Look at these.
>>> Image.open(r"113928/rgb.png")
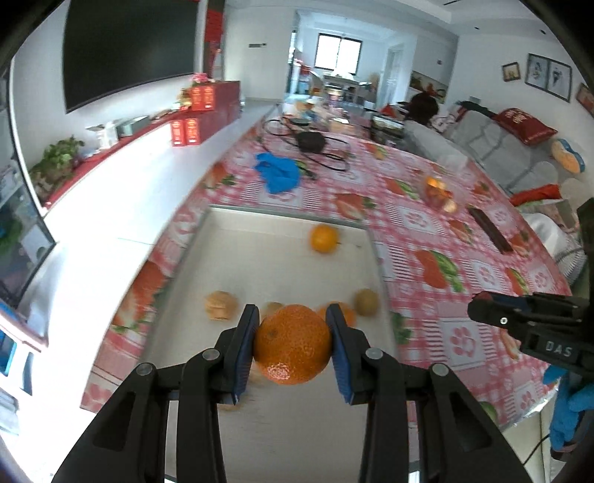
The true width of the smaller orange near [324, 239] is 3.8 cm.
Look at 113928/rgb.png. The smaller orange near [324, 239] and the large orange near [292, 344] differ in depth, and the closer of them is the large orange.
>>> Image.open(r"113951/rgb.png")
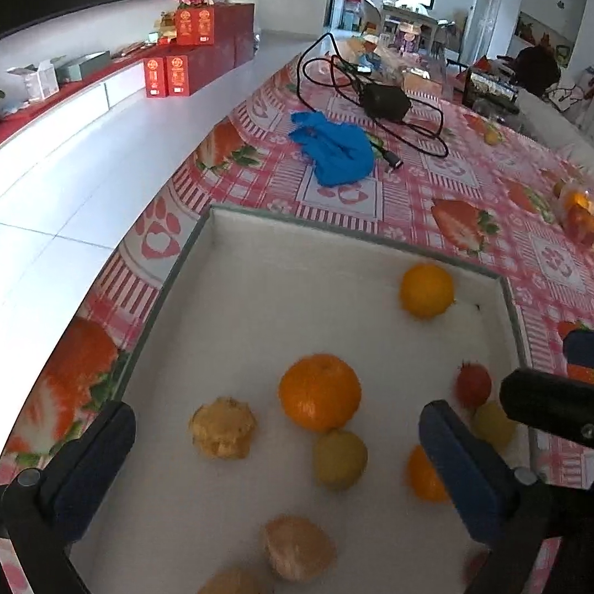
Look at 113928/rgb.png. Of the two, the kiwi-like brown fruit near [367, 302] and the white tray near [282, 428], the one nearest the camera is the white tray.
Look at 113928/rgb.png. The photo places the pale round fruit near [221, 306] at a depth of 19.1 cm.
